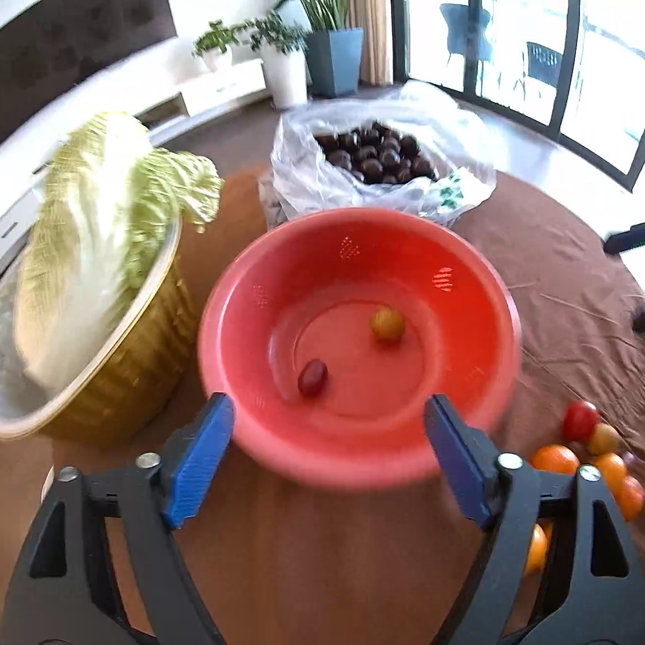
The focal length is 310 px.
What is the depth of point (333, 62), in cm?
154.7
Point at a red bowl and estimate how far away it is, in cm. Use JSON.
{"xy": [258, 298], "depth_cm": 21.6}
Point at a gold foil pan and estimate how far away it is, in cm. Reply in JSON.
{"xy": [129, 367], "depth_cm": 15.7}
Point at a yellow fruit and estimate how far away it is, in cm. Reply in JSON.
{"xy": [387, 324], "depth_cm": 21.6}
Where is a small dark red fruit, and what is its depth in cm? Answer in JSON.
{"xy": [313, 377], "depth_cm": 20.1}
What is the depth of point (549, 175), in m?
1.176
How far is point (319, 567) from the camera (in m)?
0.143
